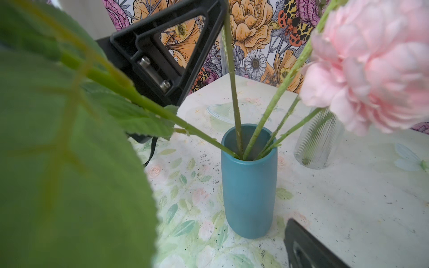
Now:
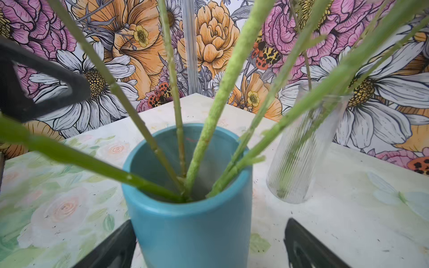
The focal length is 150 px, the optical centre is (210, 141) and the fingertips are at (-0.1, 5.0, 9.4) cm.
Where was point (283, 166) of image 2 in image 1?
[308, 141]
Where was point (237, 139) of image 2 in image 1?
[270, 134]
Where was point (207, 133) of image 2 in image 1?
[257, 133]
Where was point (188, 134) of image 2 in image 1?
[243, 130]
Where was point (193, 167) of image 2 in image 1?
[249, 147]
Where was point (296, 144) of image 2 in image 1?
[319, 124]
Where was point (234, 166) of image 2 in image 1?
[268, 146]
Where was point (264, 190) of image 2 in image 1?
[292, 159]
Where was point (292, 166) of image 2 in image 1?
[315, 140]
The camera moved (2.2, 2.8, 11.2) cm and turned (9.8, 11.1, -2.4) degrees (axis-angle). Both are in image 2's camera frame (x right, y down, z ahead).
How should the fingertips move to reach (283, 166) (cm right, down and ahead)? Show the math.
Same point in image 1: (308, 141)
Lens distortion: small
Corrected for the turn = (308, 141) rotated by (-9.8, -11.1, 2.4) degrees = (271, 169)
Parallax in x = 271 - 283 = -12 px
Pixels from centre = 271 - 210 = 61 px
Depth = (focal length · move right - pixels from centre · move ahead) / parallax = (150 · 2.2 - 61 · 11.2) / (-12) = (330 - 683.2) / (-12) = -353.2 / (-12) = 29.4 cm
Right of the camera ≈ 14.4 cm
Down from the camera ≈ 4.6 cm
Offset = (right, down, depth) - fingertips = (14.4, 4.6, 29.4) - (-0.1, 5.0, 9.4) = (14.5, -0.4, 20.0) cm
Between the fingers? no
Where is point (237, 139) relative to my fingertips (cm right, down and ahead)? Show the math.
Same point in image 1: (270, 134)
Lens distortion: small
Corrected for the turn = (270, 134) rotated by (-9.8, -11.1, 2.4) degrees = (238, 161)
Parallax in y = 161 - 139 = 22 px
Pixels from centre = 161 - 141 = 20 px
Depth = (focal length · move down - pixels from centre · move ahead) / parallax = (150 · 2.8 - 20 · 11.2) / 22 = (420 - 224) / 22 = 196 / 22 = 8.9 cm
Right of the camera = (x - centre x) · depth / focal length = (237 - 210) · 8.9 / 150 = 1.6 cm
Down from the camera = (y - centre y) · depth / focal length = (139 - 141) · 8.9 / 150 = -0.1 cm
Offset = (right, down, depth) - fingertips = (1.6, -0.1, 8.9) - (-0.1, 5.0, 9.4) = (1.7, -5.1, -0.5) cm
Between the fingers? no
